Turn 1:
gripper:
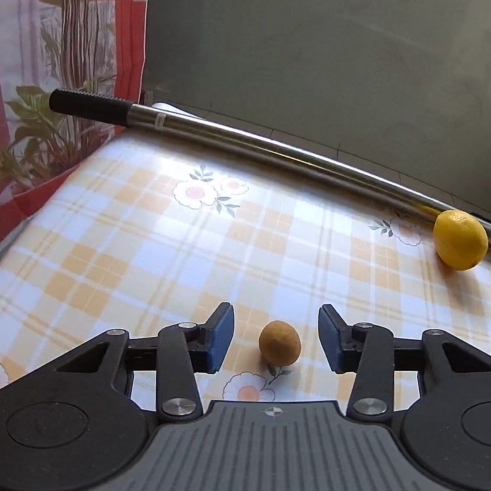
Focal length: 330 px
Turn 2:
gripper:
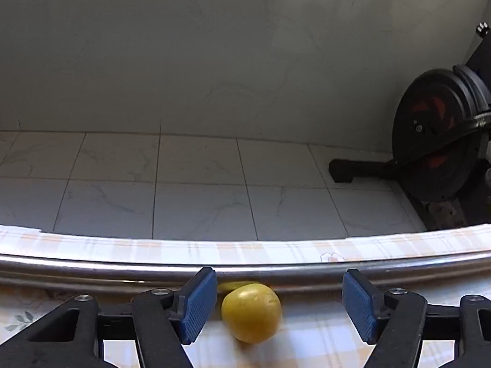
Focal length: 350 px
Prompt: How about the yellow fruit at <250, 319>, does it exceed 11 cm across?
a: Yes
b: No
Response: b

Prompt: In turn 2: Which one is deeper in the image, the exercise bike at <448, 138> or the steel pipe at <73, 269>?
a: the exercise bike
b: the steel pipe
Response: a

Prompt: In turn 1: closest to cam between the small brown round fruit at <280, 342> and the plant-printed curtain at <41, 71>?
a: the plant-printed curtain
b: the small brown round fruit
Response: b

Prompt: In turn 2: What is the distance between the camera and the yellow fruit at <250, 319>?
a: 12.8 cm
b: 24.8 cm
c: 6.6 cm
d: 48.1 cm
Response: b

